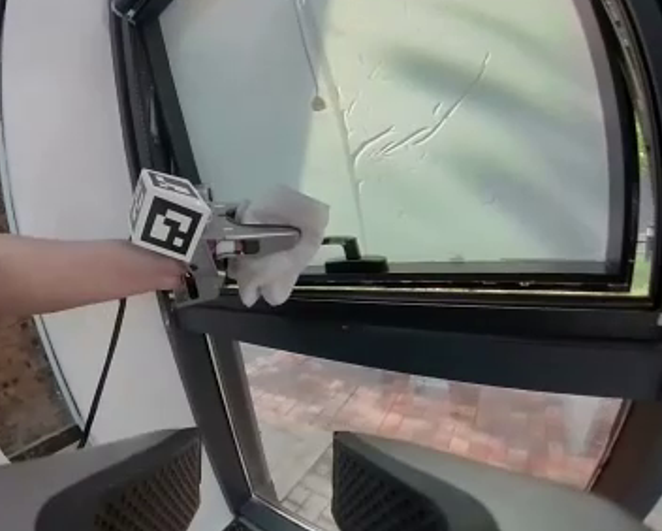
the spot at <115, 170> vs the spot at <512, 279> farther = spot at <115, 170>
proximity winner the spot at <410, 334> vs the spot at <17, 422> = spot at <410, 334>
depth of the spot at <343, 486> (cm) = 9
range to the spot at <243, 70> (cm) = 49
